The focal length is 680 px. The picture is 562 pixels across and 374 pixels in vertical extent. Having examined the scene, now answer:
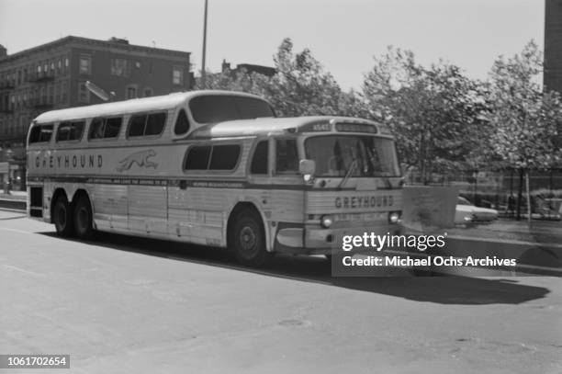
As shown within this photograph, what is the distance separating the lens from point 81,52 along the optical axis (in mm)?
75062

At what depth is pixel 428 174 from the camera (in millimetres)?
30984

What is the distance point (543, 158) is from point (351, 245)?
19.3m

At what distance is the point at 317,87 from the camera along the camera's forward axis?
40844 mm

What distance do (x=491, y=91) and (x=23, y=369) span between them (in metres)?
29.0

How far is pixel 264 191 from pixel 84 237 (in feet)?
23.4

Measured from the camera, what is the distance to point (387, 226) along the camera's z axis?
11883 mm

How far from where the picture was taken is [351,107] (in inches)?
1395

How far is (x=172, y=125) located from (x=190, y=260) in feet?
9.57

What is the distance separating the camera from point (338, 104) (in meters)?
37.9

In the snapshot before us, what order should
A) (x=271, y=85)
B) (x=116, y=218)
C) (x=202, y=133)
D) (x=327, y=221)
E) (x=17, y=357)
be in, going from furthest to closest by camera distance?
(x=271, y=85), (x=116, y=218), (x=202, y=133), (x=327, y=221), (x=17, y=357)

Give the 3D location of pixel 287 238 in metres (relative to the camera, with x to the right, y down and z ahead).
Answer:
(0.11, 0.85, 11.16)

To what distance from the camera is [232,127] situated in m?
12.7

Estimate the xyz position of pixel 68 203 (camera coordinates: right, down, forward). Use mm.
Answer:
(-5560, 432, 17688)

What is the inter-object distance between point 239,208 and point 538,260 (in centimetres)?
536

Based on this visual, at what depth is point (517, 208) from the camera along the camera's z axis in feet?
89.9

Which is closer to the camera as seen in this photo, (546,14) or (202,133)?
(202,133)

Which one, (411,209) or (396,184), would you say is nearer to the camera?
(396,184)

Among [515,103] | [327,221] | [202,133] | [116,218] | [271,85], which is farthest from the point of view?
[271,85]

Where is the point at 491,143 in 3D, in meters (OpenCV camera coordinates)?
(9.09, -1.86, 29.17)

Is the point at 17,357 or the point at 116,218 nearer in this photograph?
the point at 17,357

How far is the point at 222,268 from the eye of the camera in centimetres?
1190

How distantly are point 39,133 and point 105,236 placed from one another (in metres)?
3.88
